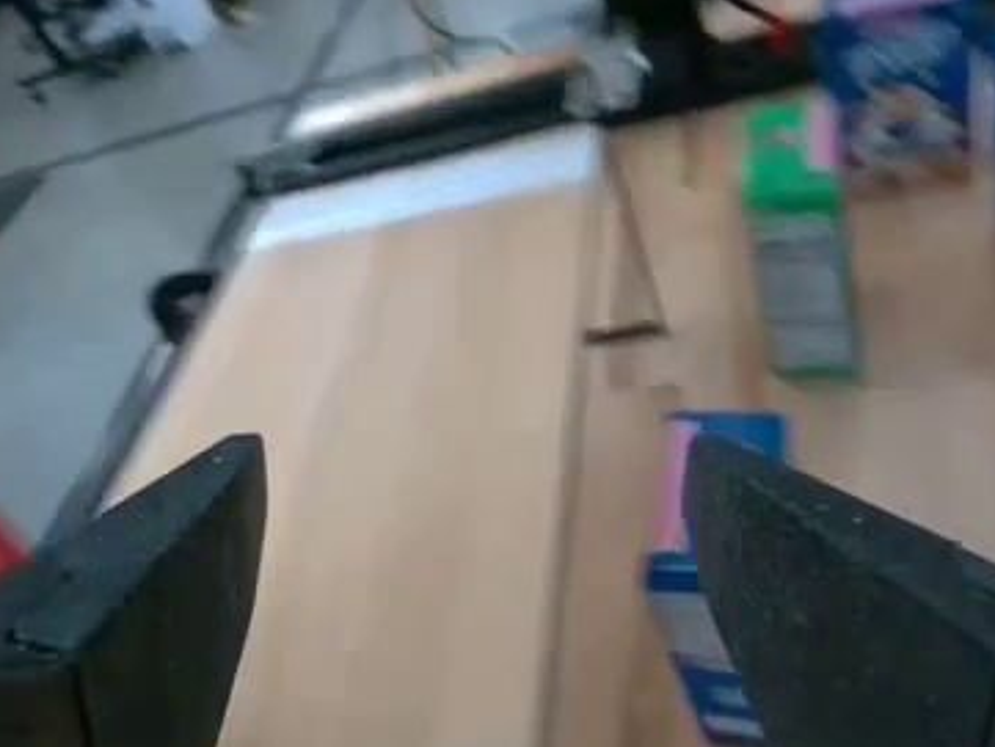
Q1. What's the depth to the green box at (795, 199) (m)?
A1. 0.389

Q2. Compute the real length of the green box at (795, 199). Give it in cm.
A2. 13.3

